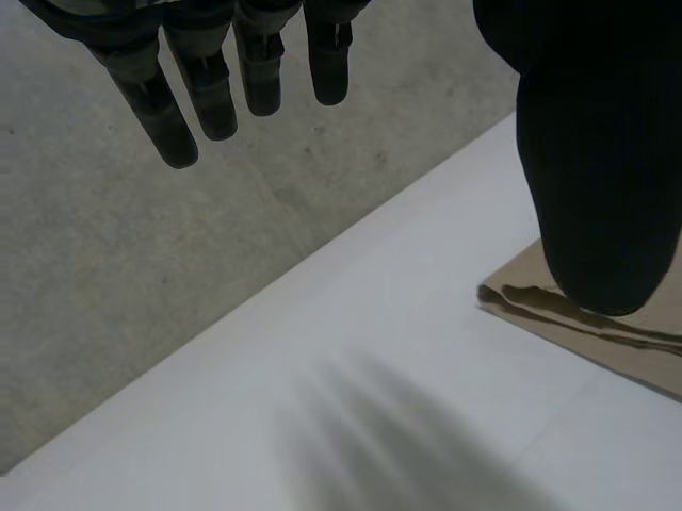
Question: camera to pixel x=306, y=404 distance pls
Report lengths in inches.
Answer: 12.9 in or so.

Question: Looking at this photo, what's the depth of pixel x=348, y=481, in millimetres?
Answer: That's 238 mm.

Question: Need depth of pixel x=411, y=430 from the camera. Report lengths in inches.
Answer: Pixel x=411, y=430 sits about 9.8 in away.

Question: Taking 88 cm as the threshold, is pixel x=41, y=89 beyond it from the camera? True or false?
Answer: False.

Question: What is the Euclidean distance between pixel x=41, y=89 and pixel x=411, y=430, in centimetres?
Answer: The distance is about 63.0 cm.

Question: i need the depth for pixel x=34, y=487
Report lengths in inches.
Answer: Its depth is about 18.6 in.

